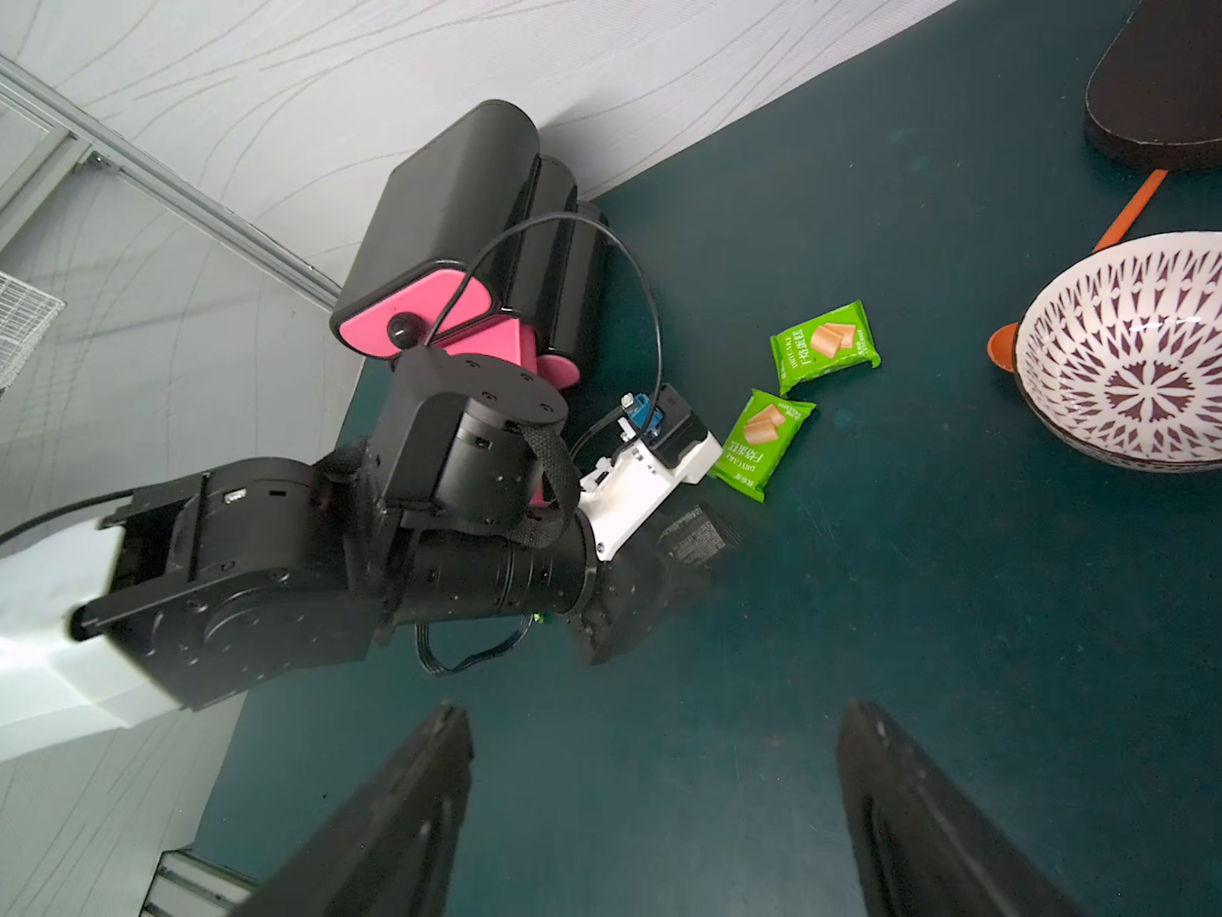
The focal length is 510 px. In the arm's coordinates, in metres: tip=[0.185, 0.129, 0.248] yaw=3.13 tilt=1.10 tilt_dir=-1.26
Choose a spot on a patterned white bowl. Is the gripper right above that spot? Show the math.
Patterned white bowl: pixel (1189, 345)
Going straight down, the gripper lands at: (884, 770)
Error right in the image ≈ 0.190 m
Error up in the image ≈ 0.175 m
Image right, in the arm's axes = (cos(yaw), sin(yaw)) = (cos(3.13), sin(3.13)) = (-1.000, 0.012)
Image up, in the arm's axes = (-sin(yaw), cos(yaw)) = (-0.012, -1.000)
Move = error right × image right + error up × image up = 0.190 × (-1.000, 0.012) + 0.175 × (-0.012, -1.000) = (-0.192, -0.173) m
New position = tip + move = (0.185, 0.129) + (-0.192, -0.173) = (-0.007, -0.044) m
Length of the move = √((-0.192)² + (-0.173)²) = 0.258 m
Lined up (within 0.02 m)? 0.258 ≥ 0.02, so no
